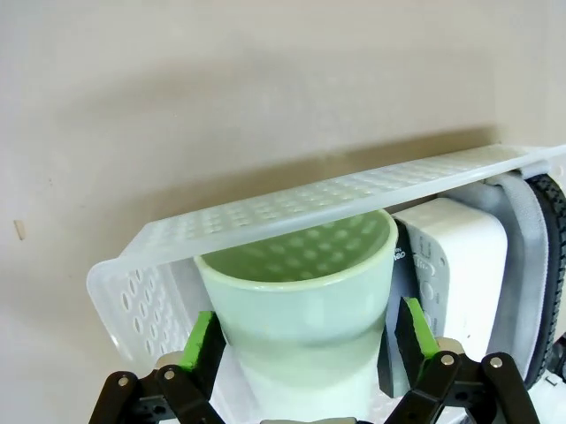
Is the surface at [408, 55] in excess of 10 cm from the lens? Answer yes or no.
yes
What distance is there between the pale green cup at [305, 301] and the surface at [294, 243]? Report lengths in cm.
The distance from the pale green cup at [305, 301] to the surface at [294, 243] is 4.1 cm.
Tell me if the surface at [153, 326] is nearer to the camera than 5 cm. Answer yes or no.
no
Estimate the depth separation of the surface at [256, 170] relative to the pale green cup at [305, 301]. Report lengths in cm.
The distance from the camera to the surface at [256, 170] exceeds that to the pale green cup at [305, 301] by 7.7 cm.
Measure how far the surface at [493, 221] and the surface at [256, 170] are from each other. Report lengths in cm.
The actual distance between the surface at [493, 221] and the surface at [256, 170] is close to 14.0 cm.
